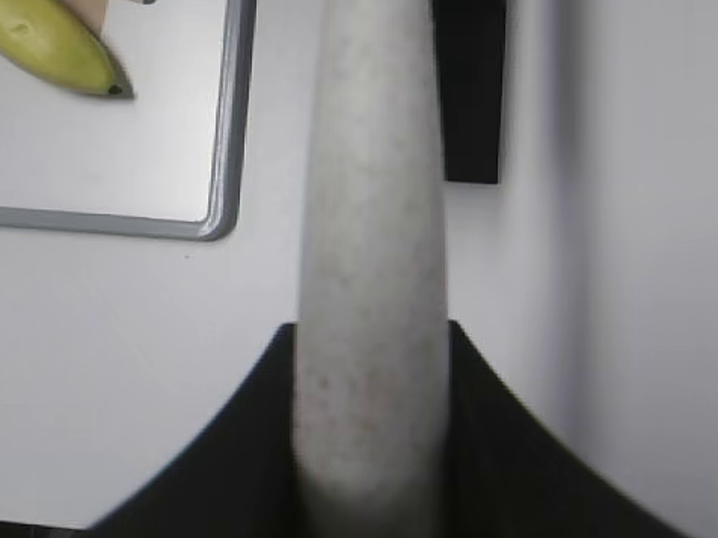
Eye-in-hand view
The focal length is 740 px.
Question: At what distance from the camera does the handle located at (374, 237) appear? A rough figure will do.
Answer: about 8 centimeters

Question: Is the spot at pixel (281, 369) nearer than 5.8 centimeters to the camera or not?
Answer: no

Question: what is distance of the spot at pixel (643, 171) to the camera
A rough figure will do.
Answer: about 31 centimeters

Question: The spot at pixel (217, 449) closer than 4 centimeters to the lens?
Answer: no

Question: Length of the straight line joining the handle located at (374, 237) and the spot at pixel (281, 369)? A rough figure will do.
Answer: about 3 centimeters

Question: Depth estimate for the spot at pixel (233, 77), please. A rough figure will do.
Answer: about 32 centimeters

